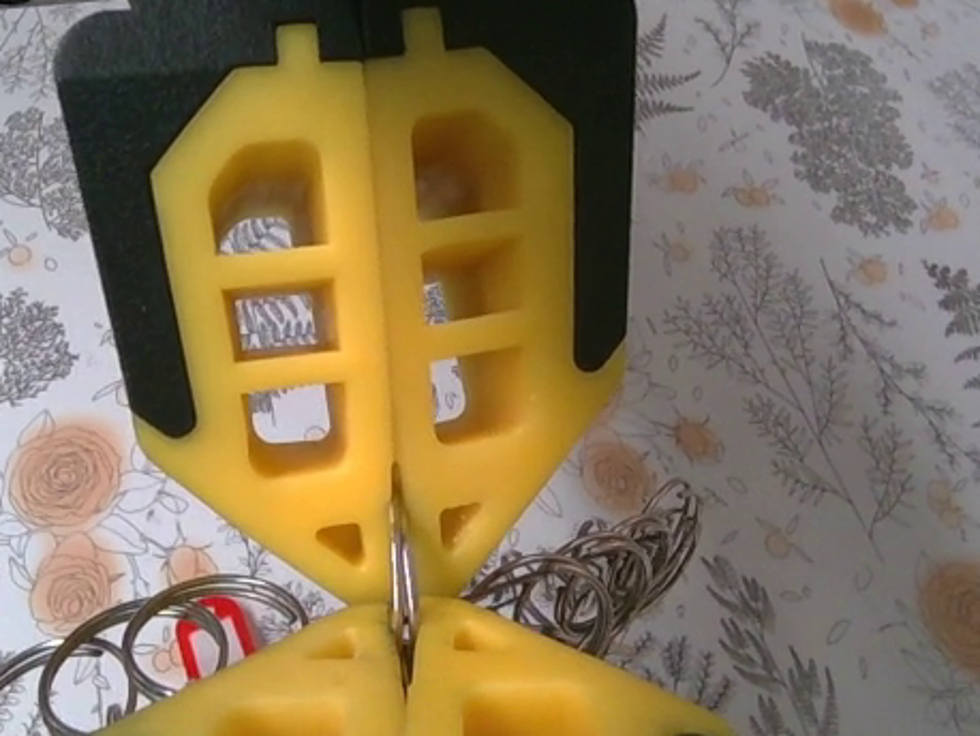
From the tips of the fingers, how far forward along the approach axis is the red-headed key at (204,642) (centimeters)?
~13 centimeters
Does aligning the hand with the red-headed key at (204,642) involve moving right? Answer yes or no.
no
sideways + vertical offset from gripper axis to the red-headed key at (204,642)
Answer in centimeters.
left by 6 centimeters / down by 14 centimeters
